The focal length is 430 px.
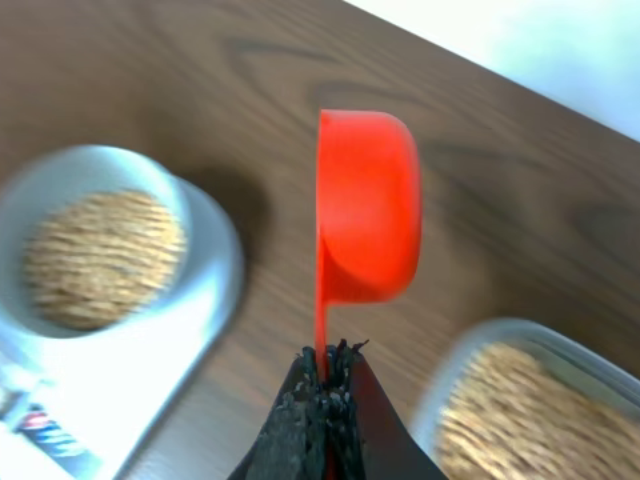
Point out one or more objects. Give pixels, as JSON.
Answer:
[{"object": "scoop", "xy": [370, 200]}]

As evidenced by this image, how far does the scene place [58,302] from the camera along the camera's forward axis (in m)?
0.264

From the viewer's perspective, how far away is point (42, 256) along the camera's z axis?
0.898ft

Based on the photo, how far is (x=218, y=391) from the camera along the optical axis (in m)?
0.302

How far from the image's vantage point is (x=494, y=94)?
0.382 meters

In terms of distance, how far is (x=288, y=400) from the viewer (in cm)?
7.9

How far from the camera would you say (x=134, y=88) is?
0.383 m

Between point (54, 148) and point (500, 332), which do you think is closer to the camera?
point (500, 332)

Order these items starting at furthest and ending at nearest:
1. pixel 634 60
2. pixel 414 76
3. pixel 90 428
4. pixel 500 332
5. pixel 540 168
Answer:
pixel 414 76 > pixel 540 168 > pixel 634 60 > pixel 90 428 > pixel 500 332

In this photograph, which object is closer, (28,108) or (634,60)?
(634,60)

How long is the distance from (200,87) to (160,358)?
0.774ft

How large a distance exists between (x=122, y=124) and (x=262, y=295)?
196 millimetres

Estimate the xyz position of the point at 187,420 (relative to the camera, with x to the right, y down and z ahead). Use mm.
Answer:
(-91, 124, 295)

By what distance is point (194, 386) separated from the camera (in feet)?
0.992

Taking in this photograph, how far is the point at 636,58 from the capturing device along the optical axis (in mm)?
306

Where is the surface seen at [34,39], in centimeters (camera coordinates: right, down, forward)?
(-26.9, -18.9, 40.1)

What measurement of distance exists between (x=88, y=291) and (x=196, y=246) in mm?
72

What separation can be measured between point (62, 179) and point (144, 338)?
0.114 m
